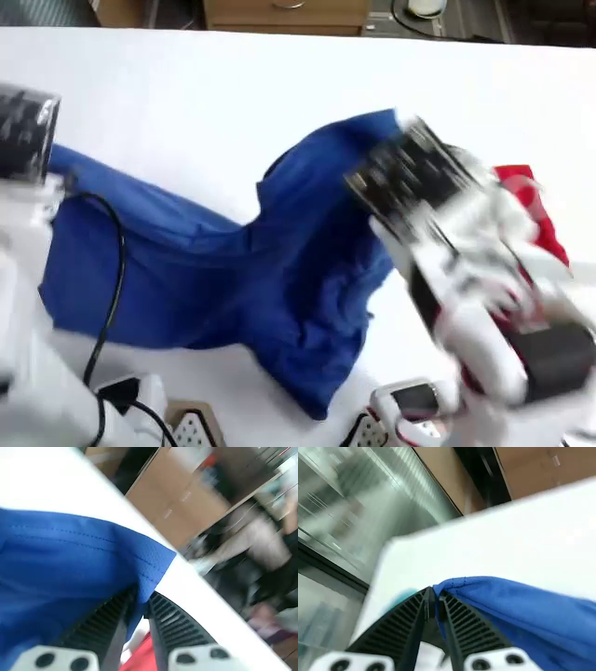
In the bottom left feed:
| viewer distance to the point at column 93, row 637 | 8.9 cm |
| viewer distance to the point at column 109, row 544 | 13.8 cm |
| viewer distance to the point at column 164, row 496 | 146.2 cm |
| viewer distance to the point at column 18, row 470 | 44.7 cm |
| viewer distance to the point at column 152, row 473 | 141.8 cm |
